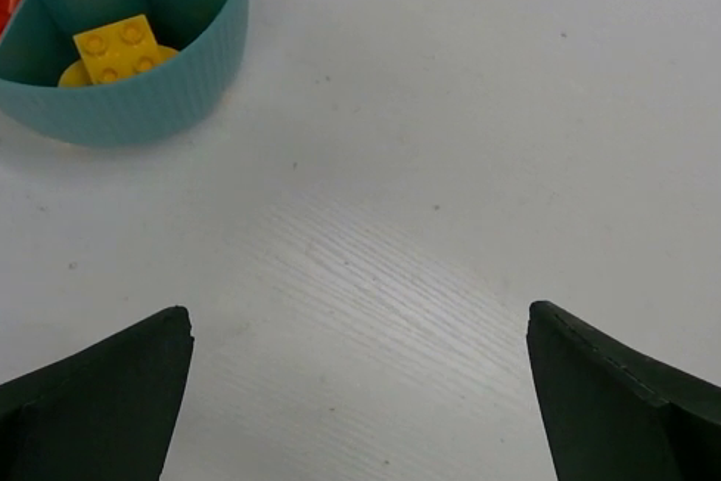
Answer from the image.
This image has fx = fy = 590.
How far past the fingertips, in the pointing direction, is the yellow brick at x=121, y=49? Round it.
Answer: ~14 cm
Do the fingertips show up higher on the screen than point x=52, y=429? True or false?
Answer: true
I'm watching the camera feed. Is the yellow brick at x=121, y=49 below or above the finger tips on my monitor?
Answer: above
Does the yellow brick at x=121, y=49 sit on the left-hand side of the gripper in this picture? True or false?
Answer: true
